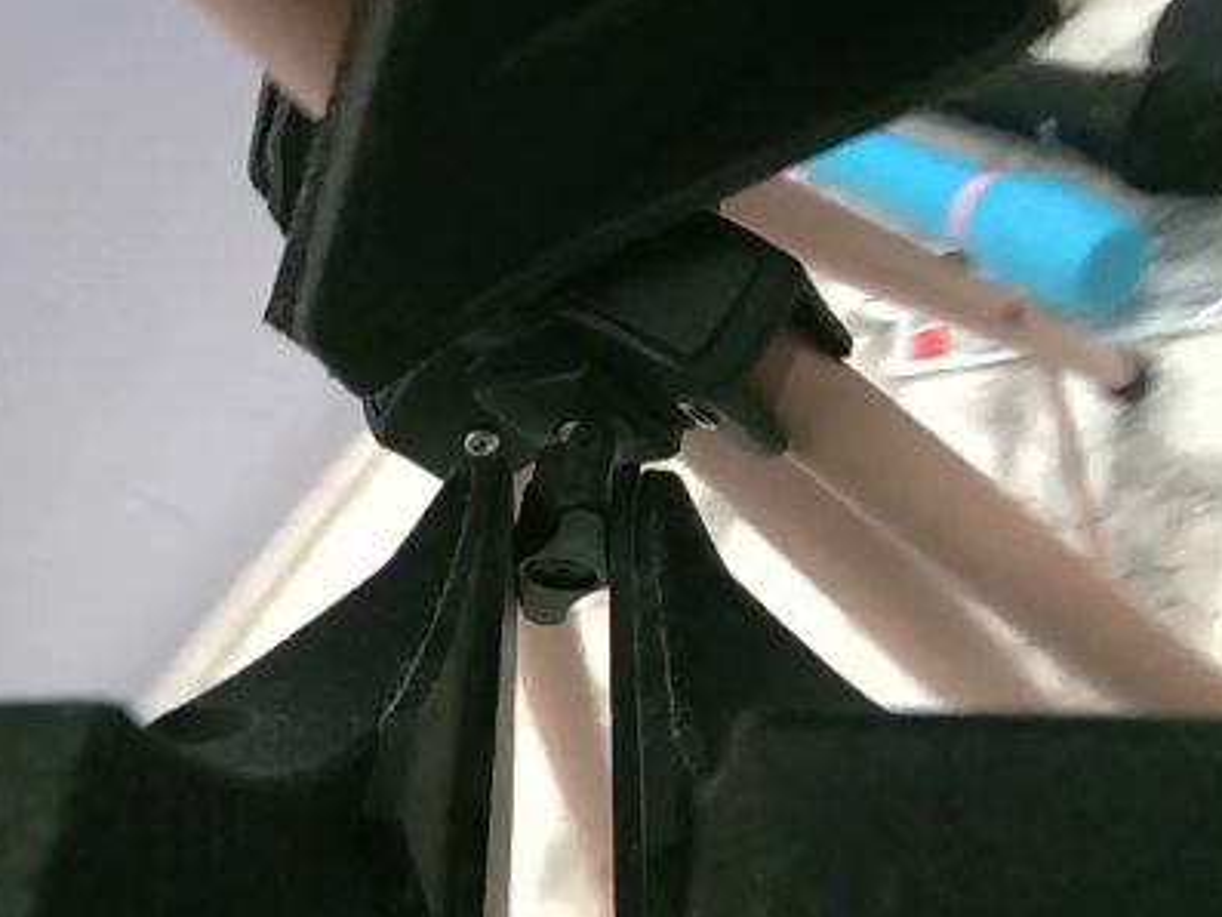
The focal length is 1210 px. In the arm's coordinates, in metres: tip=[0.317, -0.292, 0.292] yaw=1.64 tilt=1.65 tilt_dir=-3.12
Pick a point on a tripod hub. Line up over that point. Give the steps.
Tripod hub: pixel (620, 349)
Where the gripper would land: (574, 500)
Gap right in the image ≈ 0.019 m
Gap up in the image ≈ 0.000 m
Image right, in the arm's axes = (cos(yaw), sin(yaw)) = (cos(1.64), sin(1.64)) = (-0.069, 0.998)
Image up, in the arm's axes = (-sin(yaw), cos(yaw)) = (-0.998, -0.069)
Move = gap right · image right + gap up · image up = 0.019 · (-0.069, 0.998) + 0.000 · (-0.998, -0.069) = (-0.001, 0.019) m
Target = tip + move = (0.317, -0.292) + (-0.001, 0.019) = (0.316, -0.273) m
Distance to move = √((-0.001)² + 0.019²) = 0.019 m
Lined up before the move (within 0.02 m)? 0.019 < 0.02, so yes
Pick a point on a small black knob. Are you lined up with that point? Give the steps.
Small black knob: pixel (558, 546)
Where the gripper would land: (574, 500)
Gap right in the image ≈ 0.005 m
Gap up in the image ≈ -0.014 m
Image right, in the arm's axes = (cos(yaw), sin(yaw)) = (cos(1.64), sin(1.64)) = (-0.069, 0.998)
Image up, in the arm's axes = (-sin(yaw), cos(yaw)) = (-0.998, -0.069)
Move = gap right · image right + gap up · image up = 0.005 · (-0.069, 0.998) + (-0.014) · (-0.998, -0.069) = (0.014, 0.006) m
Target = tip + move = (0.317, -0.292) + (0.014, 0.006) = (0.331, -0.286) m
Distance to move = √(0.014² + 0.006²) = 0.015 m
Lined up (within 0.02 m)? 0.015 < 0.02, so yes
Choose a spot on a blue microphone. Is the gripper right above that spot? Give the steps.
Blue microphone: pixel (989, 210)
Where the gripper would land: (574, 500)
Gap right in the image ≈ 0.033 m
Gap up in the image ≈ 0.268 m
Image right, in the arm's axes = (cos(yaw), sin(yaw)) = (cos(1.64), sin(1.64)) = (-0.069, 0.998)
Image up, in the arm's axes = (-sin(yaw), cos(yaw)) = (-0.998, -0.069)
Move = gap right · image right + gap up · image up = 0.033 · (-0.069, 0.998) + 0.268 · (-0.998, -0.069) = (-0.270, 0.014) m
Target = tip + move = (0.317, -0.292) + (-0.270, 0.014) = (0.047, -0.278) m
Distance to move = √((-0.270)² + 0.014²) = 0.270 m
Lined up (within 0.02 m)? 0.270 ≥ 0.02, so no
